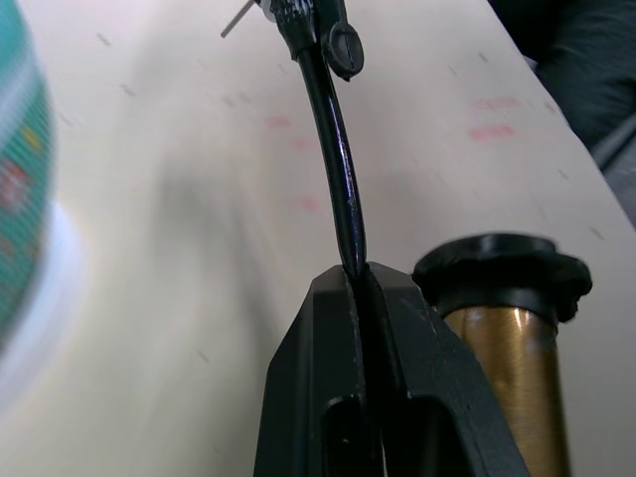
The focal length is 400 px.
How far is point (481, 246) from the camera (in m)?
0.098
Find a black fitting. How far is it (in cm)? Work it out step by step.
Location: (493, 268)
Endpoints: (415, 271), (591, 282)
Size in the image = √((591 − 415)² + (282 − 271)²) = 176 px
Actual size ≈ 4.5 cm
Depth = focal length × actual size / size in the image = 400 × 4.5 / 176 = 10.2 cm
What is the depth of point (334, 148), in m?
0.098
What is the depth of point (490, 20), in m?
0.231
